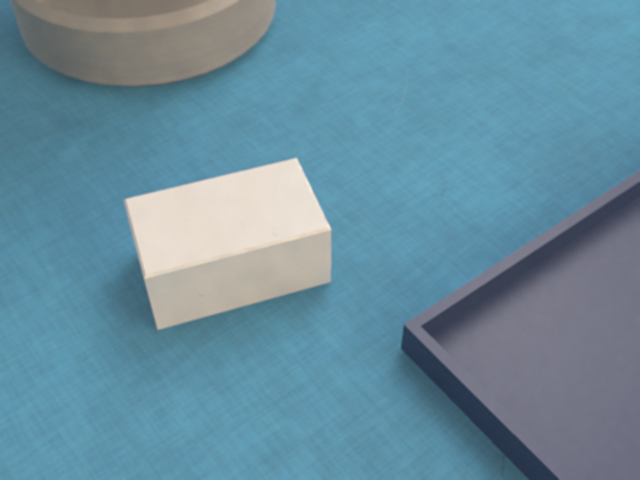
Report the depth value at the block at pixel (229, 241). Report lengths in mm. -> 258 mm.
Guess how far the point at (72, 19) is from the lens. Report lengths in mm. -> 332 mm.
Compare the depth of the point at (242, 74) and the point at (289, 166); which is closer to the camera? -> The point at (289, 166).
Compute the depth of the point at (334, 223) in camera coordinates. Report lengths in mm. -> 302 mm.
